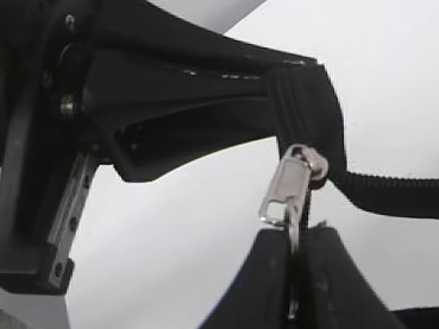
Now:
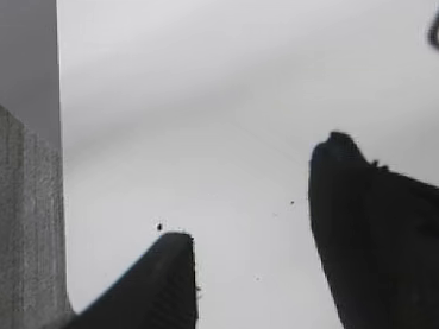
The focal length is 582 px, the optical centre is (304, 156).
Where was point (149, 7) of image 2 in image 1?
[134, 189]
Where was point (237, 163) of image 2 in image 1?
hidden
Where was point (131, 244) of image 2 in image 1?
out of view
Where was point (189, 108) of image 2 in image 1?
[187, 270]
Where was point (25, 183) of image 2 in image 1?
out of view
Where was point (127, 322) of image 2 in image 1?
on the gripper
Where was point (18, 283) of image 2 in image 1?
out of view
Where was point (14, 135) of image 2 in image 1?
out of view
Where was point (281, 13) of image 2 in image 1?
[249, 168]
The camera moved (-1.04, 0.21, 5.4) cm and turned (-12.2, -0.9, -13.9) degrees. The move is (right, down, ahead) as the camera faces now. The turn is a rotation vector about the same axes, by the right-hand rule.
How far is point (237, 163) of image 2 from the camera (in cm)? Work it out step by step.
Same point in image 1: hidden, so can't triangulate
Estimated depth ≈ 38.7 cm
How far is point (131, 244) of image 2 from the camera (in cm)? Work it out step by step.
Same point in image 1: out of view, so can't triangulate
Estimated depth ≈ 38.6 cm
